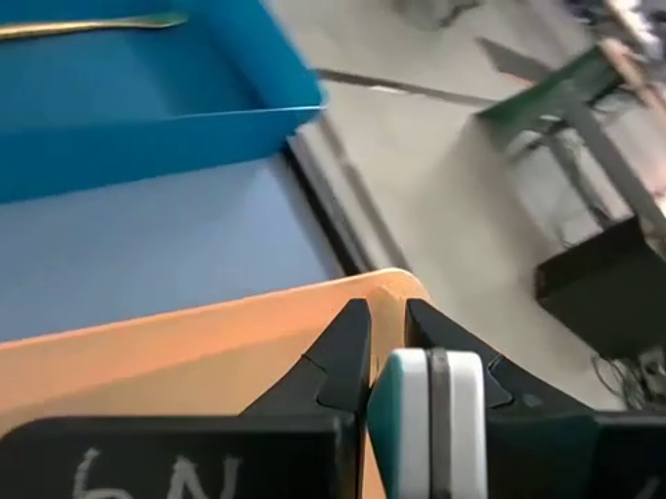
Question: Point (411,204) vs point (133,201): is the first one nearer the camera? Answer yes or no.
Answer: no

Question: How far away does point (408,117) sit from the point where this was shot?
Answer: It's roughly 2.37 m from the lens.

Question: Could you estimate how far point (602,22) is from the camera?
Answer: It's about 2.65 m away.

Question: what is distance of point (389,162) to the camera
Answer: 2.07 m or so.

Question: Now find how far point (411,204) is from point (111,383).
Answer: My estimate is 1.86 m.

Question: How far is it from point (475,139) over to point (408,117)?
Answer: Roughly 0.58 m.

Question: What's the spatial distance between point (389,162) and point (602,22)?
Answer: I get 1.80 m.

